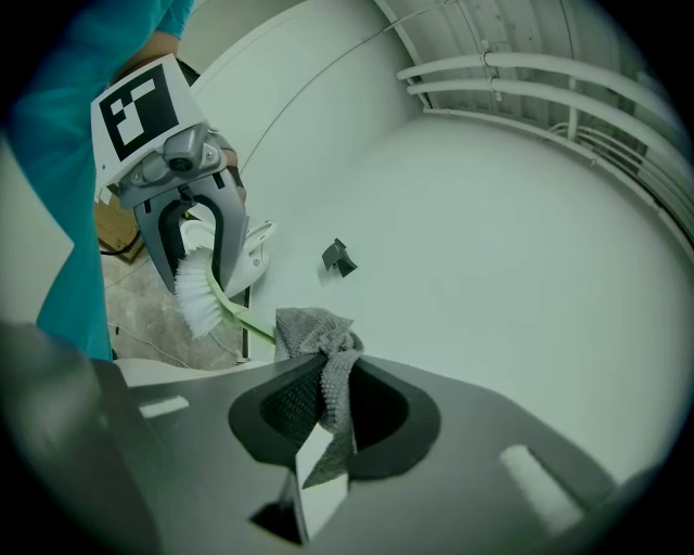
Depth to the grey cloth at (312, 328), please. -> Estimated at 4.4 inches.
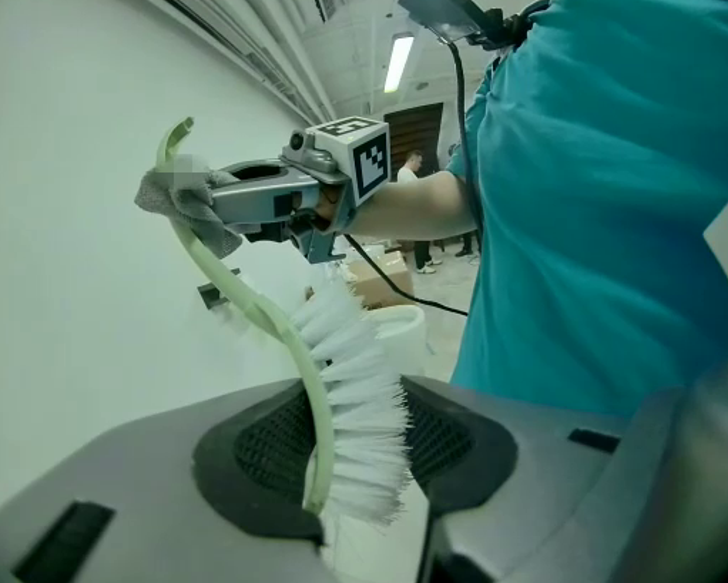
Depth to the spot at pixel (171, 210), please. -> Estimated at 4.1 inches.
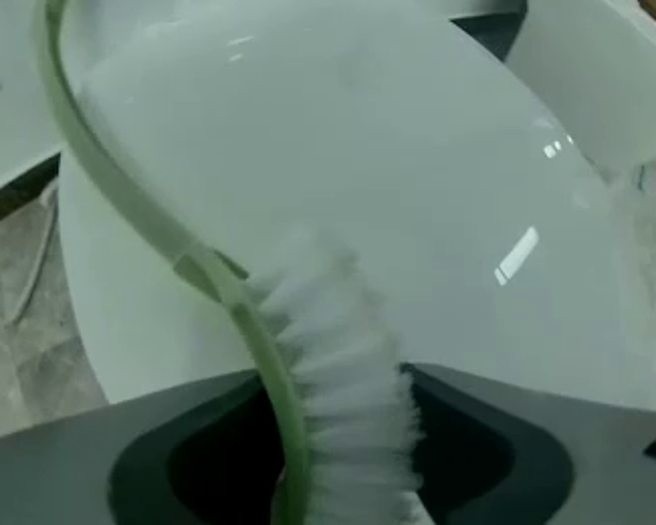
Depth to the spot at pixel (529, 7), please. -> Estimated at 24.5 inches.
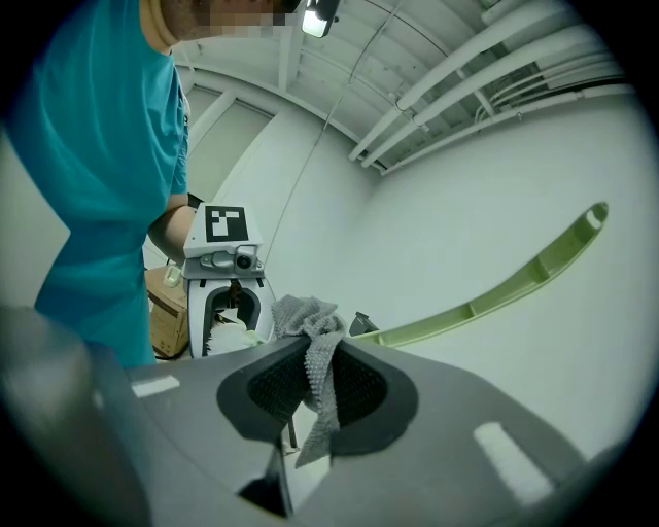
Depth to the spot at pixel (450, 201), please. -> Estimated at 29.0 inches.
